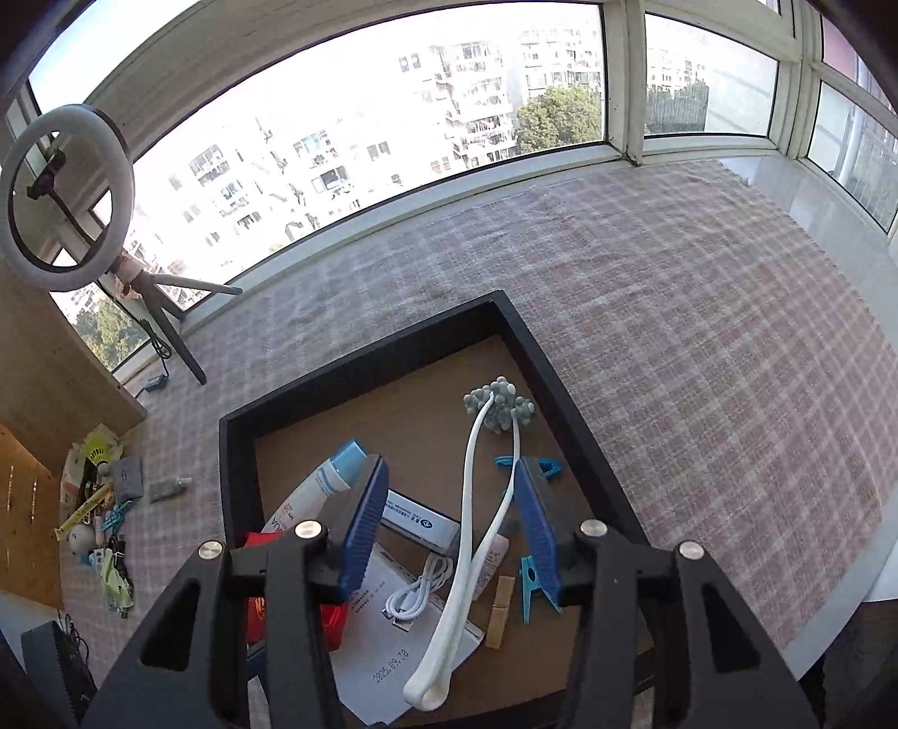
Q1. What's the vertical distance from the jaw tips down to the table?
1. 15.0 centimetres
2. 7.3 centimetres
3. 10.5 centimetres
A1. 1.

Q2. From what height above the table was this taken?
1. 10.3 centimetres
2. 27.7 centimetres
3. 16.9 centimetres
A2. 2.

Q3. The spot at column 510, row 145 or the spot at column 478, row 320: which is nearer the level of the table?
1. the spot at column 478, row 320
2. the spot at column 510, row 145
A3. 1.

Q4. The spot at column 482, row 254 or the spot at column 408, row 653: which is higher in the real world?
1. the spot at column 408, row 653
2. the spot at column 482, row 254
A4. 1.

